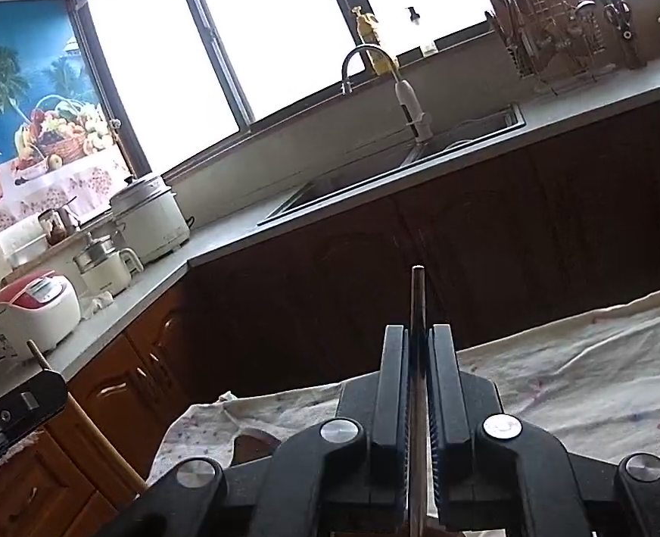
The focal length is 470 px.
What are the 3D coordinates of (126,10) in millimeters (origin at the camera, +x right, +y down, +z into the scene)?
(-1099, -1242, 1948)

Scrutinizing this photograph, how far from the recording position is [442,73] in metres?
1.466

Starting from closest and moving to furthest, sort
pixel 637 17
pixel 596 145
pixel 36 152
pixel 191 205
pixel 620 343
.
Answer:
pixel 620 343 < pixel 596 145 < pixel 637 17 < pixel 36 152 < pixel 191 205

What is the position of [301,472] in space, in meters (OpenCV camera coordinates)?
(-0.006, 0.034, 0.072)

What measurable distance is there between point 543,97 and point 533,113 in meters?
0.189

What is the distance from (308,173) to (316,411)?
145.3cm

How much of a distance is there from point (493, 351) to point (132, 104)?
7.582 ft

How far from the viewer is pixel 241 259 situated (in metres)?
1.381

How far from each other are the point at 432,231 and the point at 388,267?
163 millimetres

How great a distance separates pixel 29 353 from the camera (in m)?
1.162

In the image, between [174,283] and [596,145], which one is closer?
[596,145]

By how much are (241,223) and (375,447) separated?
62.22 inches

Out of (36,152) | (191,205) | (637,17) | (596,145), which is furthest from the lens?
(191,205)

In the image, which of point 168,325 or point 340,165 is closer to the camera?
point 168,325

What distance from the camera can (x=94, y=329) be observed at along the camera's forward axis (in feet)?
3.914

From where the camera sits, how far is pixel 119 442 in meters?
1.057

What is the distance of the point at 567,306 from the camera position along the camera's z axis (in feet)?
3.695

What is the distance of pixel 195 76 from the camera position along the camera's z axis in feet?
6.528

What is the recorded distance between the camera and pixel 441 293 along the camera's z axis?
123.1 cm

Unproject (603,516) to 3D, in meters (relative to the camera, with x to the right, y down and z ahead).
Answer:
(0.042, 0.043, 0.059)

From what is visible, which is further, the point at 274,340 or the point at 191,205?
the point at 191,205

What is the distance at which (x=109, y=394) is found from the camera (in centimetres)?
107.6

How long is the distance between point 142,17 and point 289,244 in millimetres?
1554
